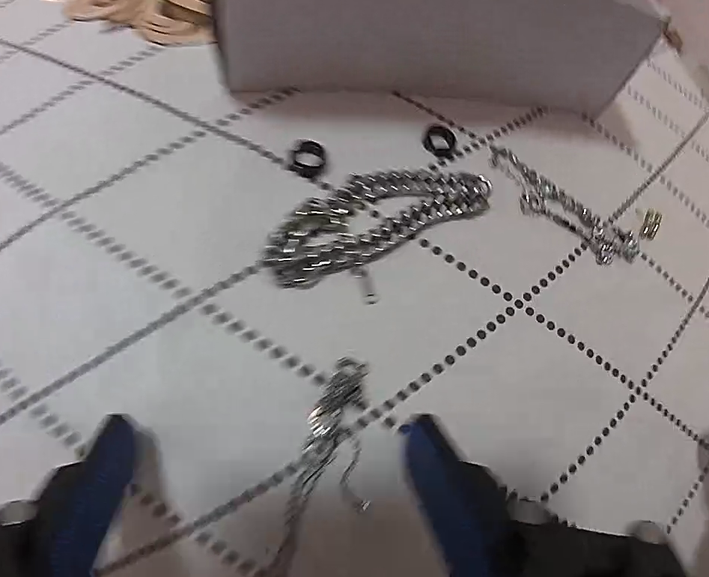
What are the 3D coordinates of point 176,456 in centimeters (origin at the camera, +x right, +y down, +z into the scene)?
(-4.9, 4.8, 11.7)

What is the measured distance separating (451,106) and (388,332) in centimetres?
10.4

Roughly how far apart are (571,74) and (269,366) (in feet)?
0.574

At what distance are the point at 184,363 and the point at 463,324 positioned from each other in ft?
0.291

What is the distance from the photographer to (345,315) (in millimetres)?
142

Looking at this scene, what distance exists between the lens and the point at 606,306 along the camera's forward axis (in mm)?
162

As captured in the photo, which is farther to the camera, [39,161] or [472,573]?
[39,161]

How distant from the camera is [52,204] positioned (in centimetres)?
13.7

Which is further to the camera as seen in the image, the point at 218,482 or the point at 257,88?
the point at 257,88

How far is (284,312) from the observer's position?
0.138m

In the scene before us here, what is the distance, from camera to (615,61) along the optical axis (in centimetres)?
16.2

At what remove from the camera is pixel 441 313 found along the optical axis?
0.148m

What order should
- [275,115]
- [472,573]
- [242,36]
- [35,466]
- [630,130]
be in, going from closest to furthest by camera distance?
[472,573]
[35,466]
[242,36]
[275,115]
[630,130]

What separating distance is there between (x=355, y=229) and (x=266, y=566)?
0.109m

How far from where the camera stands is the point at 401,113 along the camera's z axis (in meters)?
0.176

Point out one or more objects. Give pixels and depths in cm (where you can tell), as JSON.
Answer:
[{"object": "heavy chain", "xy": [370, 222]}, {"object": "white box", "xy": [415, 13], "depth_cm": 14.0}, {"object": "thin chain", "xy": [324, 426]}]

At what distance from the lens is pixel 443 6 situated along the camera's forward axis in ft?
0.450

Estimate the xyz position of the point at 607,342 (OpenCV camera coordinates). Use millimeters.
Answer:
(98, 20, 156)
